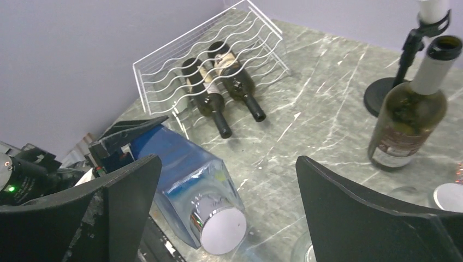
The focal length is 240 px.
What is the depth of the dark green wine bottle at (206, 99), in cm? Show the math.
Actual span: about 7.1 cm
Edges: (196, 105), (219, 92)
Span in pixels = sqrt((219 - 196)^2 + (105 - 92)^2) = 26 px
Depth = focal length * actual span / span in pixels = 240 * 7.1 / 26 = 65.5 cm
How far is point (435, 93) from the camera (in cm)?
29.5
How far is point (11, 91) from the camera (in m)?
0.604
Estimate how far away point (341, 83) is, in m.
0.603
